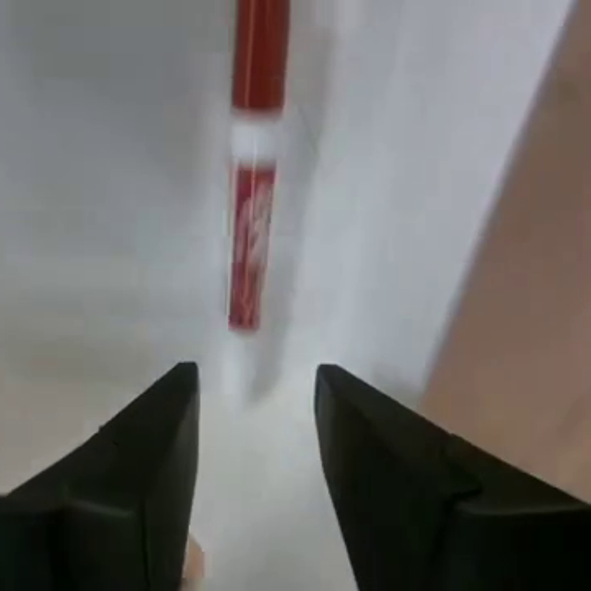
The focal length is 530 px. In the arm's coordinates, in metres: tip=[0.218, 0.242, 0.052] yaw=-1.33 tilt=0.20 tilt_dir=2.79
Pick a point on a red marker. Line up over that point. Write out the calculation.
Red marker: at (251, 164)
Going straight down, the gripper lands at: (273, 284)
Offset right in the picture ≈ -0.007 m
Offset up in the picture ≈ 0.035 m
Picture right, in the arm's axes = (cos(yaw), sin(yaw)) = (cos(-1.33), sin(-1.33)) = (0.238, -0.971)
Picture up, in the arm's axes = (-sin(yaw), cos(yaw)) = (0.971, 0.238)
Move = offset right · picture right + offset up · picture up = -0.007 · (0.238, -0.971) + 0.035 · (0.971, 0.238) = (0.032, 0.015) m
Goal = tip + move = (0.218, 0.242) + (0.032, 0.015) = (0.250, 0.257) m
Distance to move = √(0.032² + 0.015²) = 0.035 m
Lined up to begin with (within 0.02 m)? 0.035 ≥ 0.02, so no
